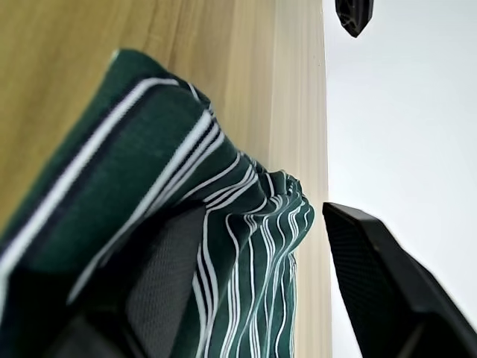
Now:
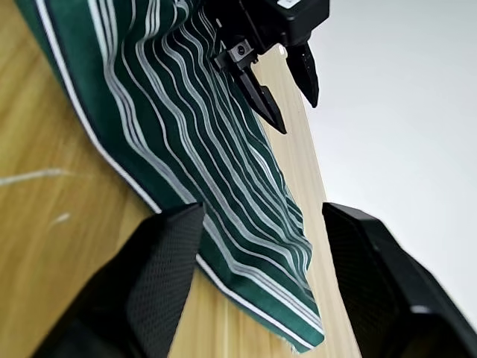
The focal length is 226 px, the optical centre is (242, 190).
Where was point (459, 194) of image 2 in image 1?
out of view
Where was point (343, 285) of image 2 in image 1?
on the gripper
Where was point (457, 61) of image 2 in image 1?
out of view
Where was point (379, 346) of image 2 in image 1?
on the gripper
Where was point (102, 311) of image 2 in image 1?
on the gripper
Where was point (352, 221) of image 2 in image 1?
on the gripper
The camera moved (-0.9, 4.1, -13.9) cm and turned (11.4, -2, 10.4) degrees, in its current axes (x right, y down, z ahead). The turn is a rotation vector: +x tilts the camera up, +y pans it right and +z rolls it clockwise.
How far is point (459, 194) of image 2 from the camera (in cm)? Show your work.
In image 1: out of view, so can't triangulate
Depth by eye ≈ 54.4 cm
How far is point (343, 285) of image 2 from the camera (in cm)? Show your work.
In image 1: it moves with the camera, so can't triangulate
Depth by eye ≈ 8.0 cm
